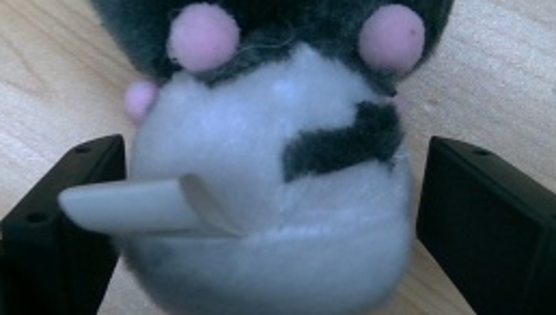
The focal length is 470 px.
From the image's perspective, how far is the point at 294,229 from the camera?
68 mm

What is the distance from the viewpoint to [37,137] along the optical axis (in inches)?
4.57

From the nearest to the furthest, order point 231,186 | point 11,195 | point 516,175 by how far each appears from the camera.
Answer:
point 231,186, point 516,175, point 11,195

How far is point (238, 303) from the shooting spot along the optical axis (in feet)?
0.232

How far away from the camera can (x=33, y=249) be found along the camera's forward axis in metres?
0.061

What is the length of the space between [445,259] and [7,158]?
0.106 m

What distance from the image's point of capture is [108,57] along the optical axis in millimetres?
116

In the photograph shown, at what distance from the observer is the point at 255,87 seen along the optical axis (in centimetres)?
6.9

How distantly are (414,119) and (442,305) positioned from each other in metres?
0.046

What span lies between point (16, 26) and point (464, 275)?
0.118 metres

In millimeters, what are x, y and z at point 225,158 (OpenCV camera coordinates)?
(-7, 0, 59)

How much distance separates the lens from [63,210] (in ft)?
0.206

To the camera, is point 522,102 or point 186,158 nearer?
point 186,158

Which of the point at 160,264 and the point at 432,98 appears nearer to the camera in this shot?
the point at 160,264

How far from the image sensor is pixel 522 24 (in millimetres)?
116

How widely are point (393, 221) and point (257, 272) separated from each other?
2.1cm

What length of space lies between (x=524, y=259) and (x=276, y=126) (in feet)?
0.130

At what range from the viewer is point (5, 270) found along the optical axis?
0.062 meters

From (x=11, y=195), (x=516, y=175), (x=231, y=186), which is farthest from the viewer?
(x=11, y=195)

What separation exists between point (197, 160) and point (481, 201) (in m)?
0.047

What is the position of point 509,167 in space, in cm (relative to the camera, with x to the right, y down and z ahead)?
(3.9, 0.2, 8.2)

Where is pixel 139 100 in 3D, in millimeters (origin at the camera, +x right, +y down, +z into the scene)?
(-22, -9, 73)

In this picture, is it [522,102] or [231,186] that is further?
[522,102]
